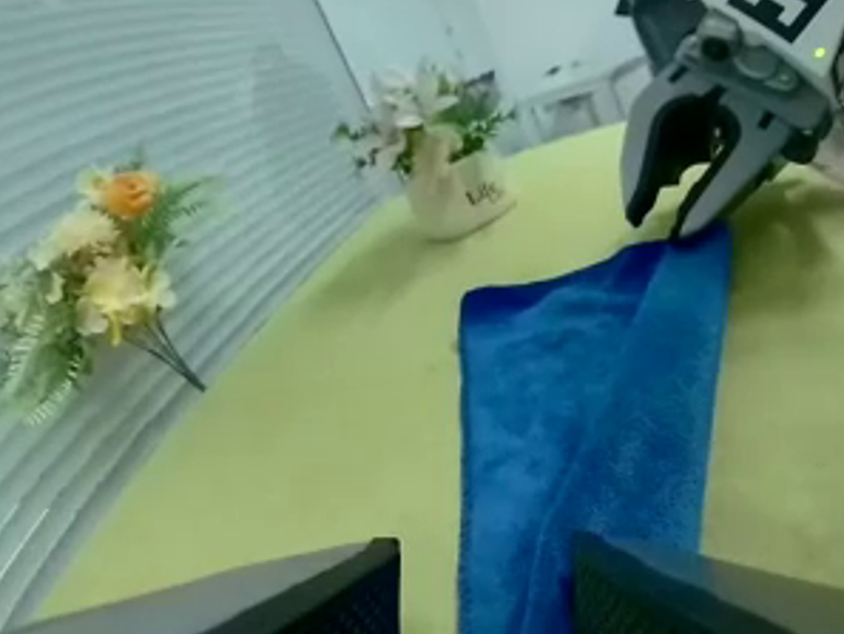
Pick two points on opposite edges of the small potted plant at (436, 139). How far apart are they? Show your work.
Physical size ≈ 19.1 cm
Endpoints: (377, 80), (505, 208)
Size in the image = sqrt((505 - 377)^2 + (208 - 80)^2) = 181 px
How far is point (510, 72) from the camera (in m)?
2.36
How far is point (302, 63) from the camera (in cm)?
67.2
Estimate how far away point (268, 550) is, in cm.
19.3
